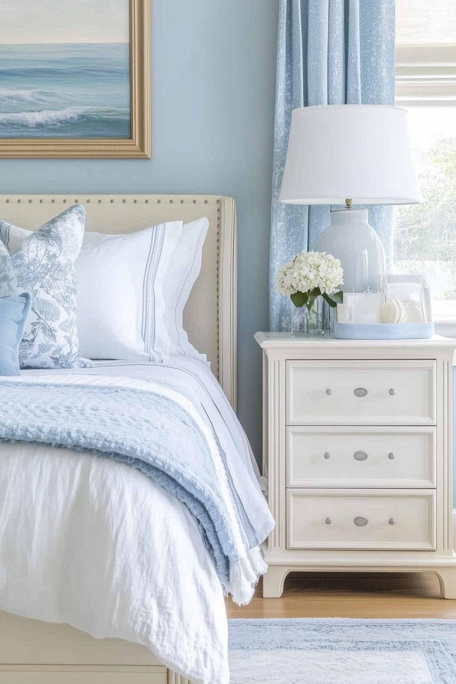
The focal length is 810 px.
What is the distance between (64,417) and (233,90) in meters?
1.78

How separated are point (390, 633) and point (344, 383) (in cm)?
67

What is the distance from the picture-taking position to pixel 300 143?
2.42 metres

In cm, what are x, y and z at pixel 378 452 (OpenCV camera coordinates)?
(42, 31, 232)

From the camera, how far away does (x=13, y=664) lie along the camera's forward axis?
1323 mm

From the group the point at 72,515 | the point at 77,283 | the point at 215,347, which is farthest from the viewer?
the point at 215,347

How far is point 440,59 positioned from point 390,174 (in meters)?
0.64

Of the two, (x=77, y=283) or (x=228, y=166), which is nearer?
(x=77, y=283)

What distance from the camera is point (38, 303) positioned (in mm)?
2086

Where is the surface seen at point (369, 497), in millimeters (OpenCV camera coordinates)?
(399, 440, 2315)

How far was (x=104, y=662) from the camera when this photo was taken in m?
1.33

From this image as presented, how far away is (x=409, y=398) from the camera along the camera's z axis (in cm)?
231

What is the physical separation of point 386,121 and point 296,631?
145cm

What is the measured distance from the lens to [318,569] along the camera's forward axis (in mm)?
2324

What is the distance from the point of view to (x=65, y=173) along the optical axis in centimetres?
280

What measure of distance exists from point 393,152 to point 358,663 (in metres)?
1.40

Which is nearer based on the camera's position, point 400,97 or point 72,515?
point 72,515

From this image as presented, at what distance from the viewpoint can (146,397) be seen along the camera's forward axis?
1.58m

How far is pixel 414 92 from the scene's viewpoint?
2.78 meters

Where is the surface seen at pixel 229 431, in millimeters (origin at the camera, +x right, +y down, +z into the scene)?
(3, 237, 2139)

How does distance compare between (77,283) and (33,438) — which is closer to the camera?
(33,438)

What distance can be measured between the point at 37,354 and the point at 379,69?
1478mm

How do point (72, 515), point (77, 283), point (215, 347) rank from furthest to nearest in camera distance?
point (215, 347) → point (77, 283) → point (72, 515)
